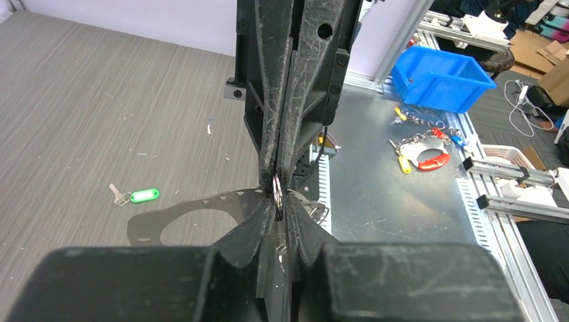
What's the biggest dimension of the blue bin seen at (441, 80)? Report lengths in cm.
around 26.1 cm
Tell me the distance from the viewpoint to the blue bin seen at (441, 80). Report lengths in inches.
around 30.5 in
